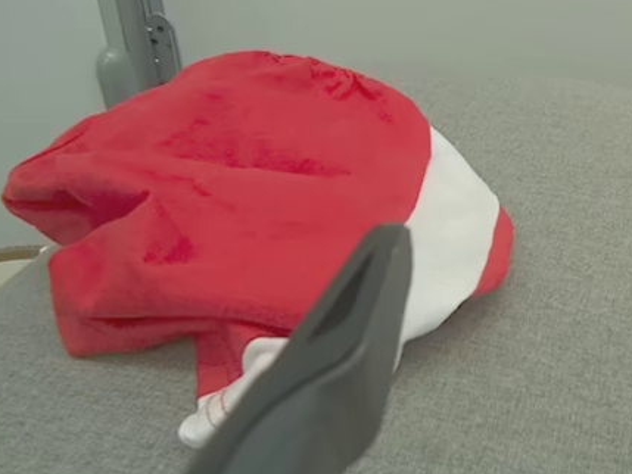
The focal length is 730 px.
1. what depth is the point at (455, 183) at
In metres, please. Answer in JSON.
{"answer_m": 0.320}
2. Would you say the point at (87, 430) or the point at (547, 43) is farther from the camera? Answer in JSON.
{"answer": "point at (547, 43)"}
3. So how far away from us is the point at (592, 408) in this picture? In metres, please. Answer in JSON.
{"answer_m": 0.229}
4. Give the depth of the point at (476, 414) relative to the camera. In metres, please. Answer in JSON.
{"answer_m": 0.236}
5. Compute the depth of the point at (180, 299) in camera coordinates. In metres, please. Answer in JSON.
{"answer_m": 0.253}
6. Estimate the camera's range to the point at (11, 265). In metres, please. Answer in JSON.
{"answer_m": 0.725}
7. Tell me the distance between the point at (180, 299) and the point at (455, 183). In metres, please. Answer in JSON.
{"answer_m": 0.131}
